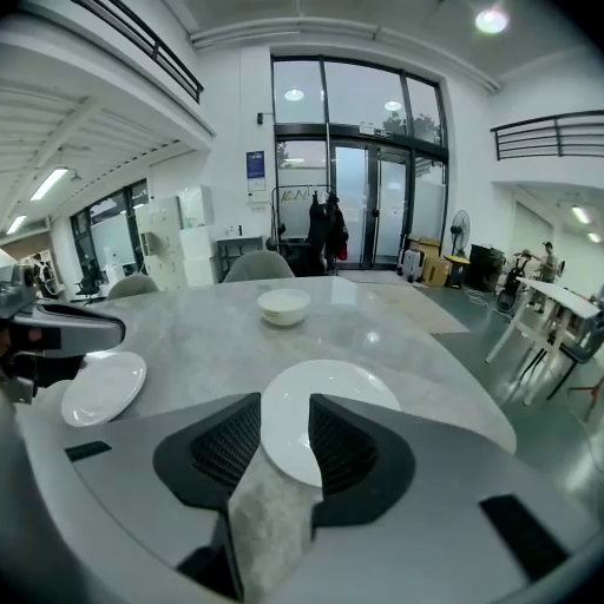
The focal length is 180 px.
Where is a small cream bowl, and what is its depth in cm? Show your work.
Position in the image: (282, 307)
Edges: (260, 308), (307, 308)
Size in pixels = 307 - 260 = 47 px
Physical size ≈ 8.3 cm
Depth = focal length × physical size / size in pixels = 180 × 8.3 / 47 = 31.8 cm
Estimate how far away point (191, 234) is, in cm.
242.5
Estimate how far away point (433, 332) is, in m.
1.48
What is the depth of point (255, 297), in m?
0.47
